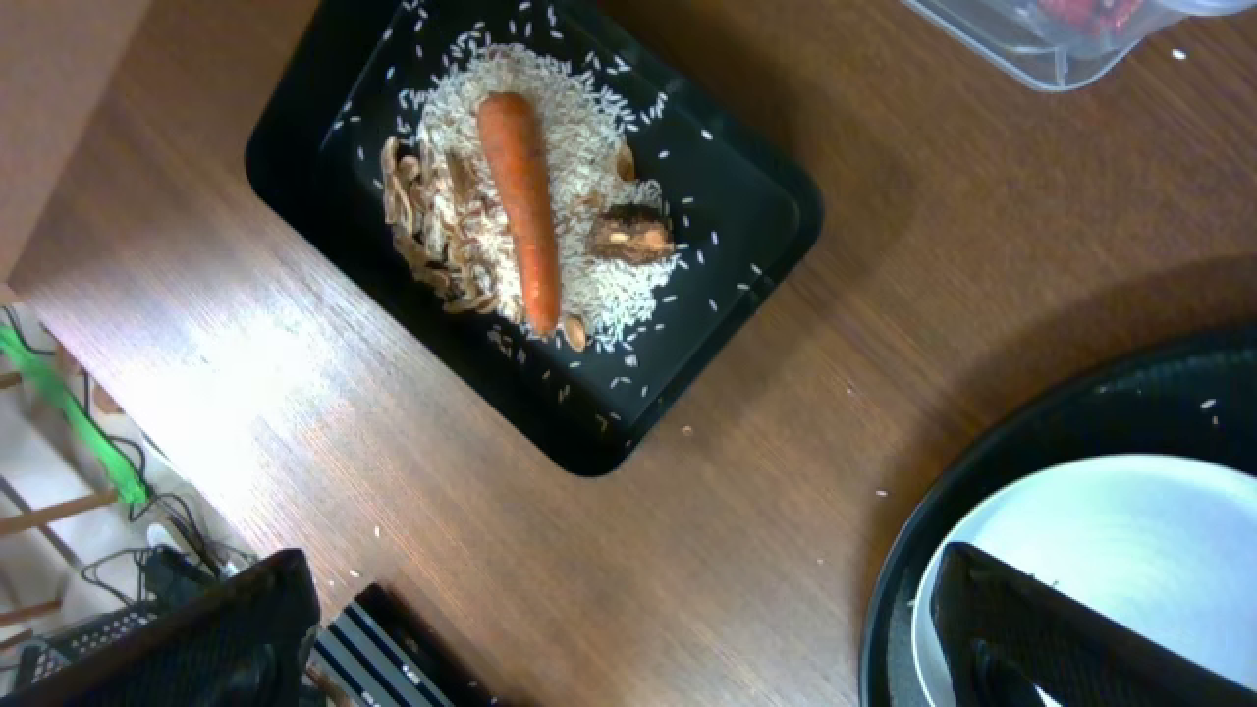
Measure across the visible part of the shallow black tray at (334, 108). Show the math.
True size ≈ 19.4 cm
Edge pixels: (396, 318), (637, 46)
Apparent size = √((637 - 396)² + (318 - 46)²) = 363 px
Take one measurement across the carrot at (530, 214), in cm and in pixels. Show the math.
True size ≈ 11.9 cm
Edge pixels: (500, 93), (557, 321)
Apparent size = √((557 - 500)² + (321 - 93)²) = 235 px
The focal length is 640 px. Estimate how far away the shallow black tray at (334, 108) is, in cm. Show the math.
Depth = focal length · true size / apparent size = 640 · 19.4 / 363 = 34.2 cm
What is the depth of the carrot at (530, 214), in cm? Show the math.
Depth = focal length · true size / apparent size = 640 · 11.9 / 235 = 32.4 cm
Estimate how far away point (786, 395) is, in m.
0.34
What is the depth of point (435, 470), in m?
0.40
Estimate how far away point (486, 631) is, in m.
0.41
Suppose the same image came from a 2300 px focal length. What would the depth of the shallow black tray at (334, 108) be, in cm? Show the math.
Depth = focal length · true size / apparent size = 2300 · 19.4 / 363 = 122.9 cm
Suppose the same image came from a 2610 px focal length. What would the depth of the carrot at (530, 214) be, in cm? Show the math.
Depth = focal length · true size / apparent size = 2610 · 11.9 / 235 = 132.2 cm
